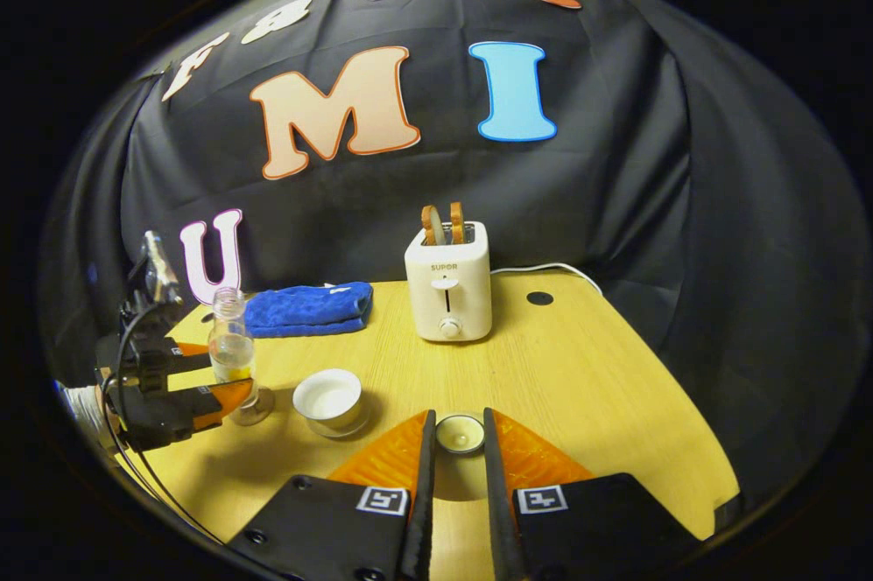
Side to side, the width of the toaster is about 11.9 centimetres.
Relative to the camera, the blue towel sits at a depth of 52.9 centimetres.
